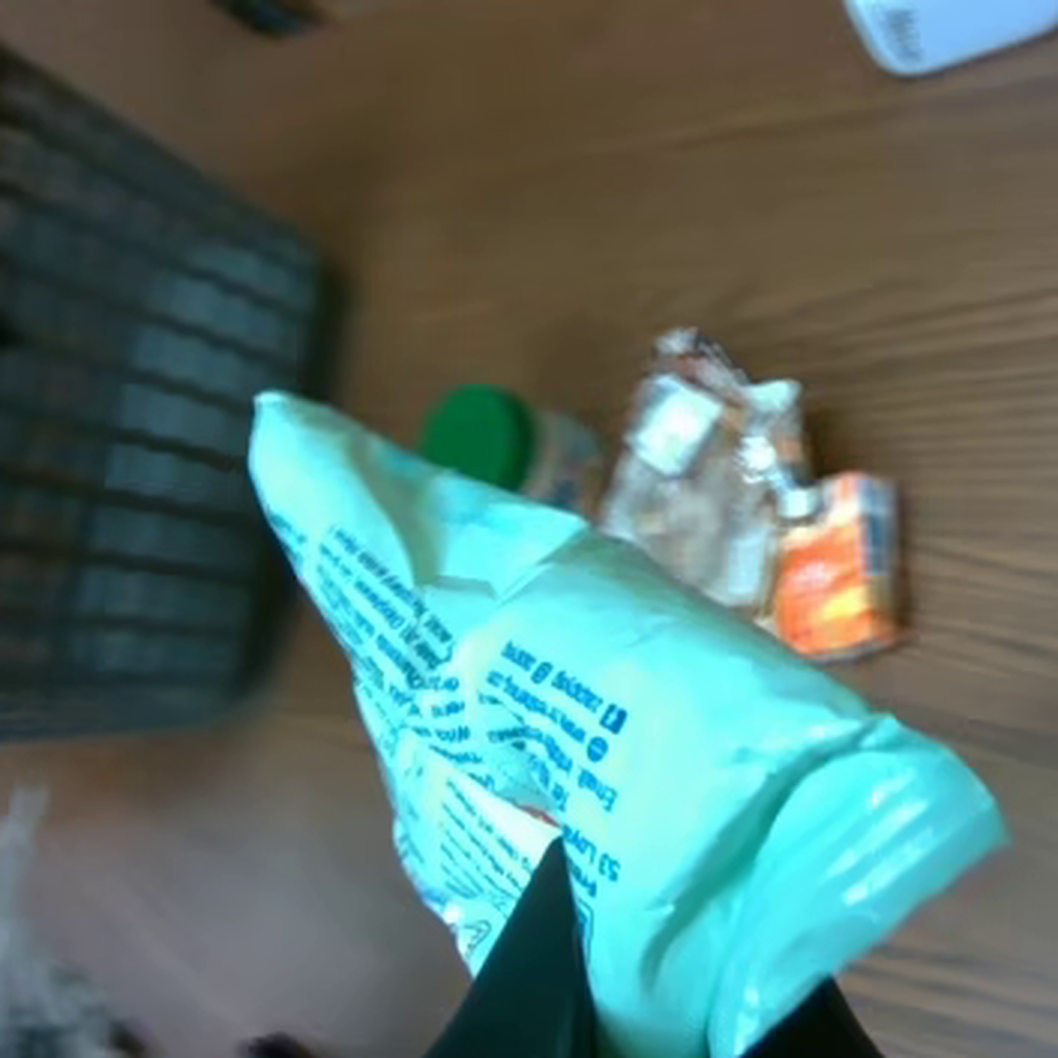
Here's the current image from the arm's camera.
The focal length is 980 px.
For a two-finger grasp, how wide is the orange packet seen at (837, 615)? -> 5.2 cm.
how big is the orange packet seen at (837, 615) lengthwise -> 7.6 cm.
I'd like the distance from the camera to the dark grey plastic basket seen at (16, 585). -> 51.5 cm.
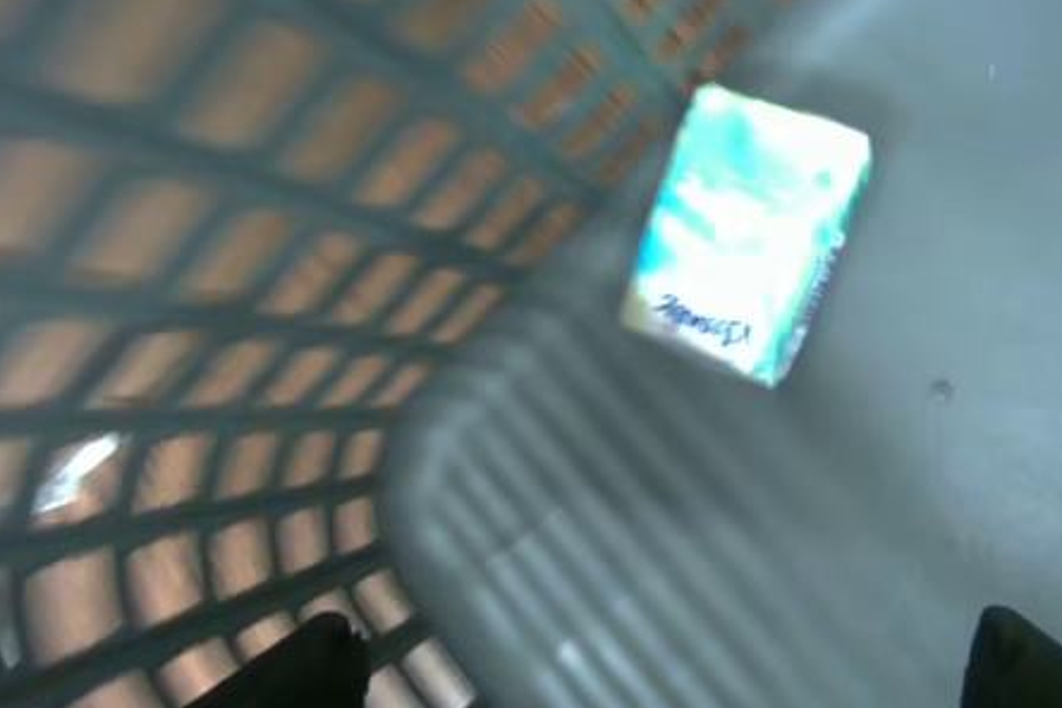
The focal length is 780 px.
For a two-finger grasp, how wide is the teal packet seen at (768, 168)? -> 5.5 cm.
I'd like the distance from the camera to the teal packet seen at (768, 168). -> 22.1 cm.
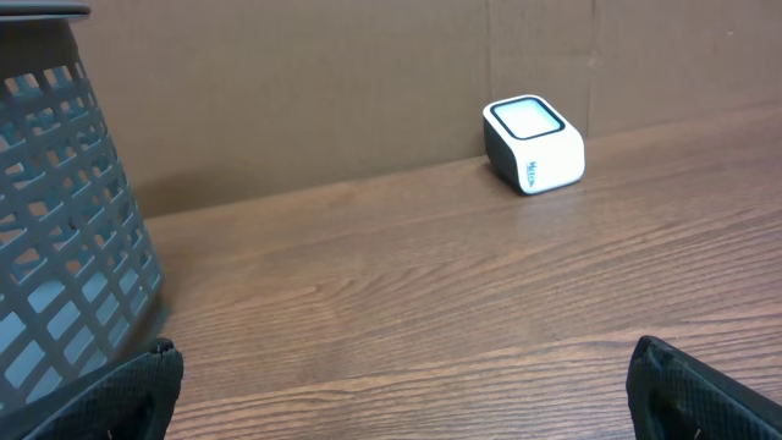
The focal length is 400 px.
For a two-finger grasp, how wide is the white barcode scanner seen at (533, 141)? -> 12.1 cm.
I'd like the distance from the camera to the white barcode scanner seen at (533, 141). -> 46.7 cm.
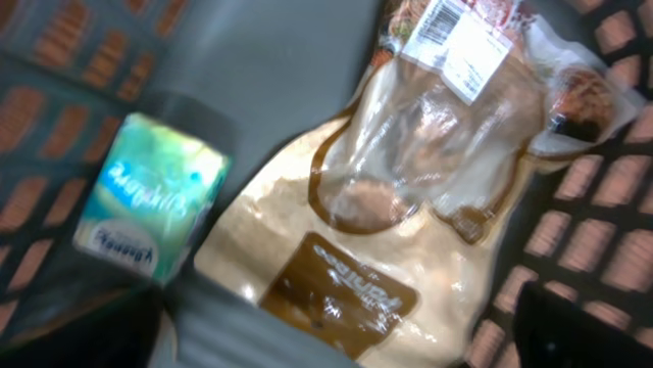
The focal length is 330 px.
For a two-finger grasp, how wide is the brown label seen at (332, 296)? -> 7.1 cm.
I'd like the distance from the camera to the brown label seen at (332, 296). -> 18.8 cm.
